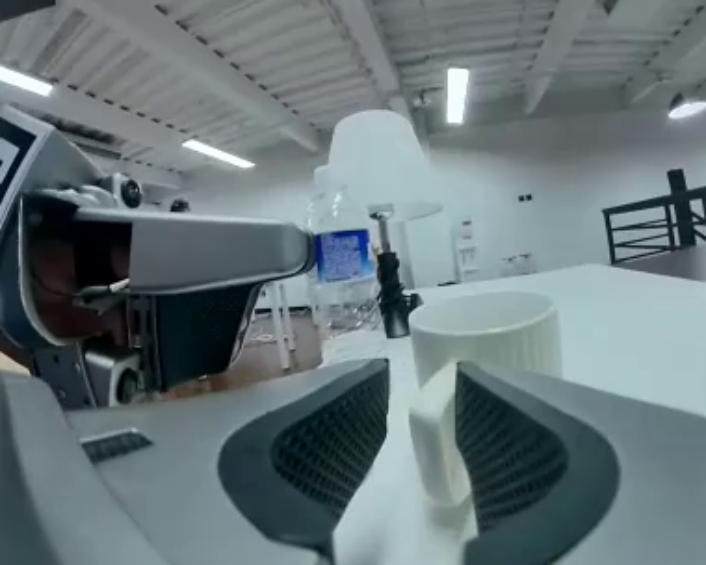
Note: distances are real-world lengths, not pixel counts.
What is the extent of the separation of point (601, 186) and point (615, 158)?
0.530 meters

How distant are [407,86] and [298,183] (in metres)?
2.294

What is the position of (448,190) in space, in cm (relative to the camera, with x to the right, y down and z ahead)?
(130.6, -126.4, 358.8)

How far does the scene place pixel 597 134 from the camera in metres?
2.671

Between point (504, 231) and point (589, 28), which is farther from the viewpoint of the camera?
point (504, 231)

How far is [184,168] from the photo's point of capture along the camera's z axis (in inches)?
192.67

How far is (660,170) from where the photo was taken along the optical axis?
7.787 feet

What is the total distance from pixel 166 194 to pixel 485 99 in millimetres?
6227

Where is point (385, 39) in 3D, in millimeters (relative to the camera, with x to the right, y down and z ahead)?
(183, -2198, 1981)

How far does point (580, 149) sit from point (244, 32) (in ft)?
14.433

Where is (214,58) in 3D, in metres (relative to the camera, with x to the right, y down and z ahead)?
(-1.442, -1.979, 2.106)

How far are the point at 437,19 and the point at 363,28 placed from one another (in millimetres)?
800

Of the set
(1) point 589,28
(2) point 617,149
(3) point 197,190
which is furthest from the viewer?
(3) point 197,190

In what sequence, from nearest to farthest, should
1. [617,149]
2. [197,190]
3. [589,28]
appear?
1. [589,28]
2. [617,149]
3. [197,190]

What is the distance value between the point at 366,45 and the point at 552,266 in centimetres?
358.2

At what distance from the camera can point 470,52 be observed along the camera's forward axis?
2.176 meters

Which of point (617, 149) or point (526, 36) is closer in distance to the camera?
point (526, 36)

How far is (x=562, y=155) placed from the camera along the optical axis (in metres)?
2.941

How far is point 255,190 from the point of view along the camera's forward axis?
15.299 feet

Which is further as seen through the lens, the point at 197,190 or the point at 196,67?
the point at 197,190

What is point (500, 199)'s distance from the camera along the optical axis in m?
3.371

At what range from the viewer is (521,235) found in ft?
11.022

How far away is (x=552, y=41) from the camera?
1635 millimetres
